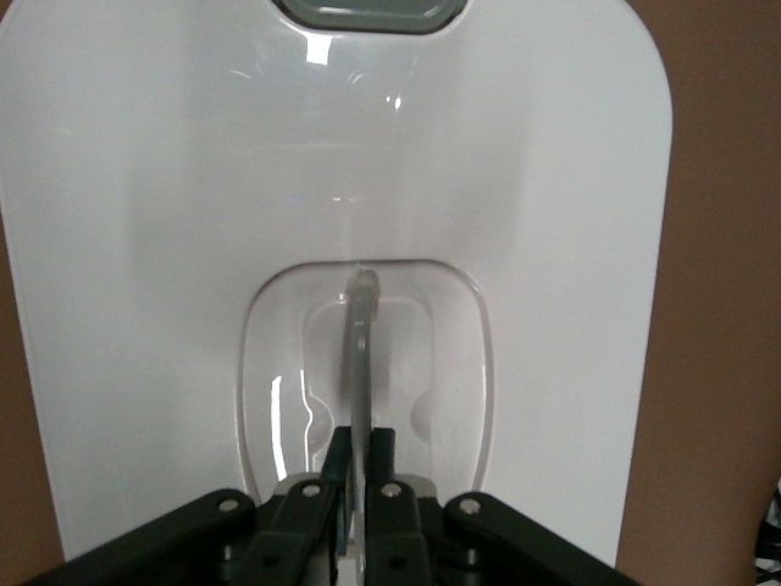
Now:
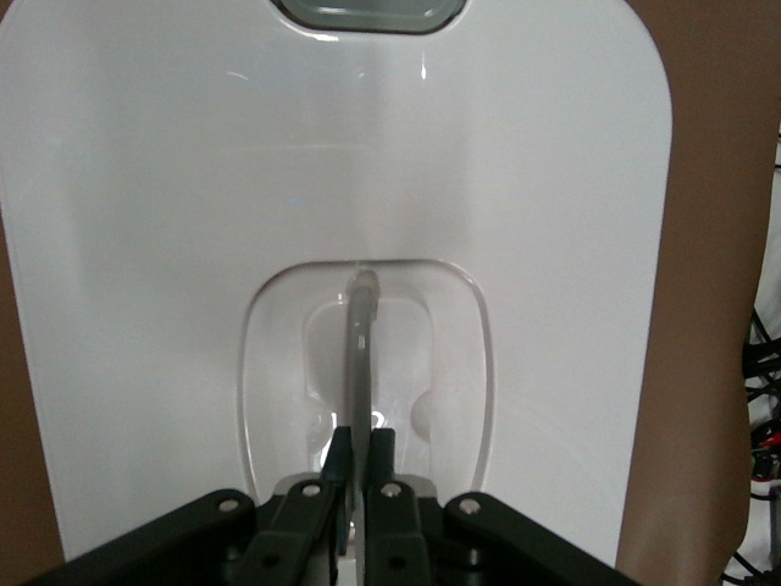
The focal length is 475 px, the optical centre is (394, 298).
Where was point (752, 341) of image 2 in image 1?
[770, 517]
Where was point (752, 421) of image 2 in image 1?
out of view
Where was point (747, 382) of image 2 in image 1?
[758, 560]
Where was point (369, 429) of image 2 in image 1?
moved
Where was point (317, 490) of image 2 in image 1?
on the gripper
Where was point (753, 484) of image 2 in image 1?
out of view
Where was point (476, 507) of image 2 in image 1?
on the gripper
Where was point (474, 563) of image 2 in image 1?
on the gripper
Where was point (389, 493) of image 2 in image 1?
on the gripper
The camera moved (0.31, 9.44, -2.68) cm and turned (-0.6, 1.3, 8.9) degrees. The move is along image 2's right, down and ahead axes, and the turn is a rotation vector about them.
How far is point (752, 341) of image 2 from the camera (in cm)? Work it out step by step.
Match in image 1: (770, 517)
Lens distortion: small
Corrected for the turn = (770, 517) rotated by (0.6, -1.3, -8.9) degrees = (779, 449)
Parallax in y = 449 − 341 = 108 px
Pixels from centre = 449 − 298 = 151 px
Depth = (focal length × move down − pixels from centre × move ahead) ÷ parallax = (475 × 9.44 − 151 × (-2.68)) ÷ 108 = (4484 − (-404.68)) ÷ 108 = 4888.68 ÷ 108 = 45.3 cm
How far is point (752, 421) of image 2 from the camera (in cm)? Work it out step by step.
Match in image 1: out of view, so can't triangulate
Estimated depth ≈ 46.7 cm
